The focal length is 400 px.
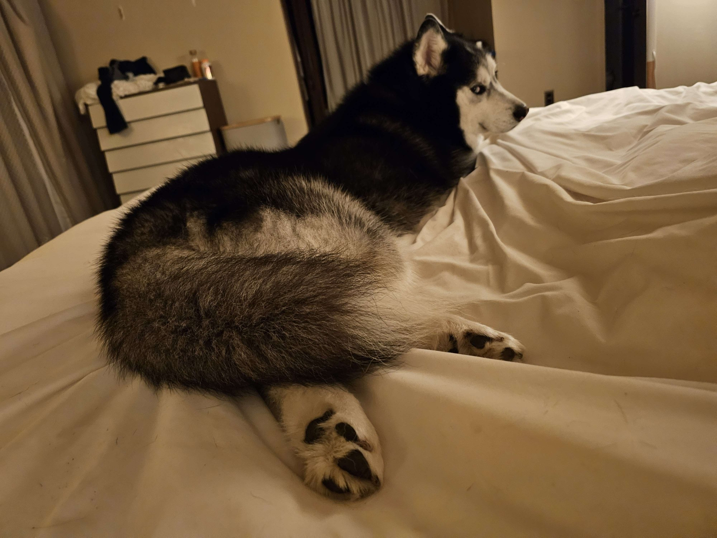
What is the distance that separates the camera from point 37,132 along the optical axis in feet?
11.3

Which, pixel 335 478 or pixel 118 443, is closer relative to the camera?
pixel 335 478

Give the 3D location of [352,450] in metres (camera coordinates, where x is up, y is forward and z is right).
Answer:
(-0.23, 0.50, -0.01)

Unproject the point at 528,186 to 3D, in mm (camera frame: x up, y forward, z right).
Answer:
(239, 1163, 491)

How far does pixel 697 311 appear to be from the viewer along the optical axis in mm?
589

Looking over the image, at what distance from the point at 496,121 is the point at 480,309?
1.25m

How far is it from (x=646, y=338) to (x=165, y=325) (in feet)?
2.39

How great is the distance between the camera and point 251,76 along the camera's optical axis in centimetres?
445

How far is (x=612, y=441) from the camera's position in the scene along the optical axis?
419mm

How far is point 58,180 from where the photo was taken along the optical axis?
11.8ft

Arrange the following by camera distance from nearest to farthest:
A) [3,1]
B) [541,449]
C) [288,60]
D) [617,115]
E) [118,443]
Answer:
[541,449] < [118,443] < [617,115] < [3,1] < [288,60]

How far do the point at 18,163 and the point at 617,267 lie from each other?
4.08m

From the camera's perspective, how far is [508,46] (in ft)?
12.9

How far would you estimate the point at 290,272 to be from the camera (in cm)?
66

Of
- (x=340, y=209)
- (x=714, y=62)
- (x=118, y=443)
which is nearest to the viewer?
(x=118, y=443)

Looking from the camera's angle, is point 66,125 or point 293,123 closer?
point 66,125

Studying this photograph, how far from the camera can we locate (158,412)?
61cm

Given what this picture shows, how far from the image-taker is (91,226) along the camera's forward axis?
171 centimetres

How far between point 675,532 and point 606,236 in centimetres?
64

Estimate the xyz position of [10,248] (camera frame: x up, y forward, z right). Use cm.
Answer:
(16, 304, -263)

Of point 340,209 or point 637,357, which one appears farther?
point 340,209

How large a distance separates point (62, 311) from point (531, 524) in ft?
3.54

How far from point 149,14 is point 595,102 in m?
4.43
